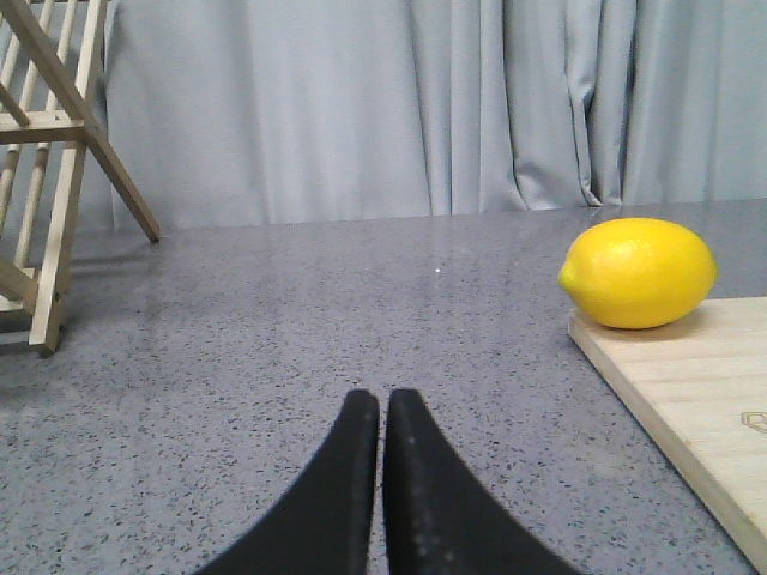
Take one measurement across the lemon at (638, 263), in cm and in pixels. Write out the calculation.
Physical size ≈ 6.3 cm
Edge pixels: (638, 218), (638, 328)
Apparent size = 328 − 218 = 110 px
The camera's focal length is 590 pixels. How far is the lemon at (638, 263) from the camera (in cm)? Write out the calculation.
Distance = focal length × physical size / apparent size = 590 × 6.3 / 110 = 33.8 cm
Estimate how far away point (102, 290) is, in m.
0.512
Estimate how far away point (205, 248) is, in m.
0.615
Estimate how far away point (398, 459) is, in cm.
9.2
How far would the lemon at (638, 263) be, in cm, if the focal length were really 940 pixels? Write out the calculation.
Distance = focal length × physical size / apparent size = 940 × 6.3 / 110 = 53.8 cm
